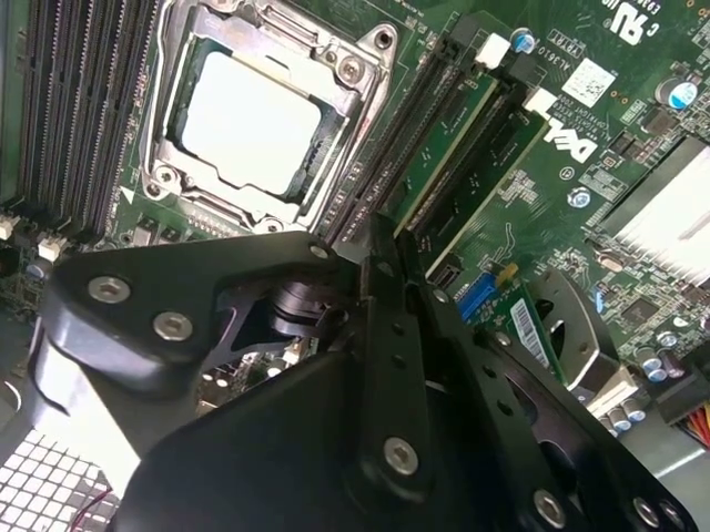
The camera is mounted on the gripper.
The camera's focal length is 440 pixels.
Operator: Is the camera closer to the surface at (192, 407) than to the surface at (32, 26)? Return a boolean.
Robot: true
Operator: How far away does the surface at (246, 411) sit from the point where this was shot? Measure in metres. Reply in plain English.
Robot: Depth: 0.069 m.
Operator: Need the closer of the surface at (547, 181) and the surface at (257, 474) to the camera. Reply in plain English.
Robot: The surface at (257, 474) is nearer the lens.
